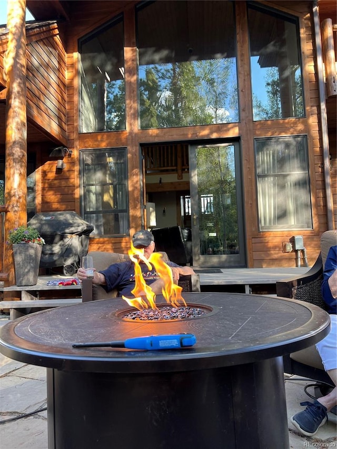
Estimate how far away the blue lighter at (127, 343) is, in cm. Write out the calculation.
Edges: (73, 347), (196, 340)
Physical span ≈ 30.1 cm
Span in pixels = √((196 - 73)² + (347 - 340)²) = 123 px
Focal length ≈ 330 px
Distance = focal length × physical span / span in pixels = 330 × 30.1 / 123 = 80.8 cm
